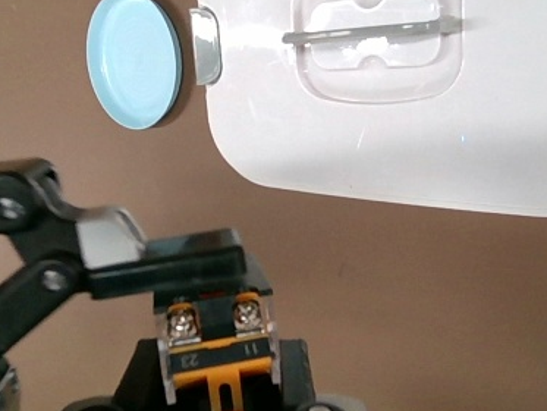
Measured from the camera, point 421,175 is 38.7 cm away.
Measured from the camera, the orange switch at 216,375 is 12.8 cm away.
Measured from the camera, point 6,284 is 13.6 cm away.
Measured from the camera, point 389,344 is 62.9 cm away.
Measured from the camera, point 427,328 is 59.3 cm away.
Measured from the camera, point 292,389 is 13.3 cm away.
